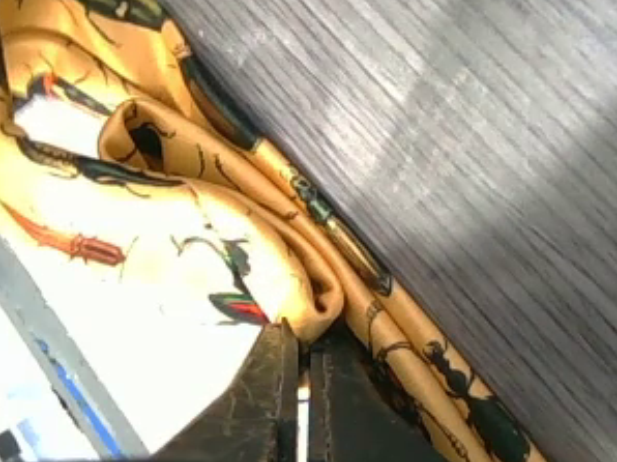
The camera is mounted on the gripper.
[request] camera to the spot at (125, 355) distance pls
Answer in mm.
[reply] 300 mm
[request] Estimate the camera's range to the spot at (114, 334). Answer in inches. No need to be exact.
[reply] 12 in
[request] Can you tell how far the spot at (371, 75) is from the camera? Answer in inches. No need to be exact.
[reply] 4 in
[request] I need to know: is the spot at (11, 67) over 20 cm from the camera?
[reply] no
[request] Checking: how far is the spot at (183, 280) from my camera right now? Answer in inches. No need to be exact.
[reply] 6 in
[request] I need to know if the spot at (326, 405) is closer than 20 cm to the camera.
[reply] yes
